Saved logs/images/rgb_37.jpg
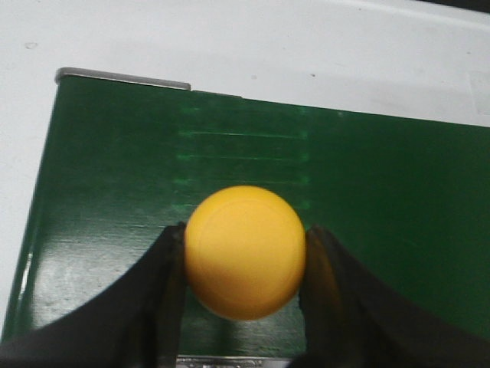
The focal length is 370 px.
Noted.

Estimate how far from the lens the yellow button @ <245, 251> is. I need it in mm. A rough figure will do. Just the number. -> 111
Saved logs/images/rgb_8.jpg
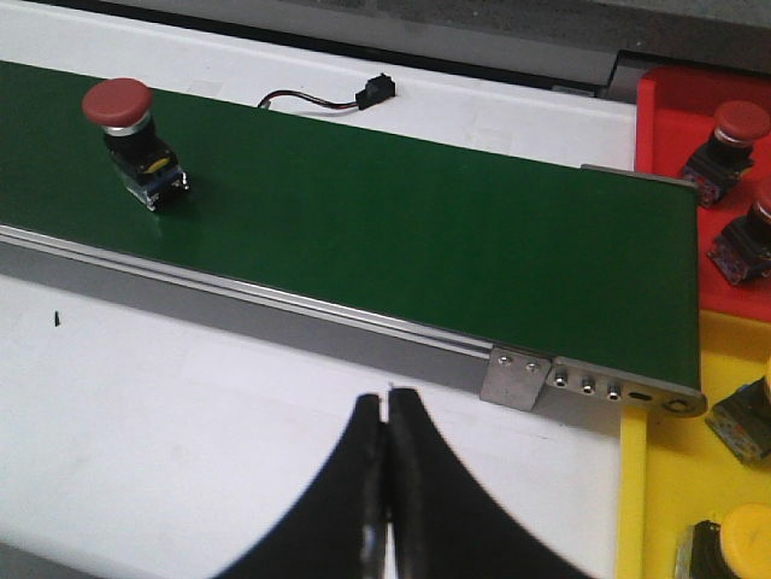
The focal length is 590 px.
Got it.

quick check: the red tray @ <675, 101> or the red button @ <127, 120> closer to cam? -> red button
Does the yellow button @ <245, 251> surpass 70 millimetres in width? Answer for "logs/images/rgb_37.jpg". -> no
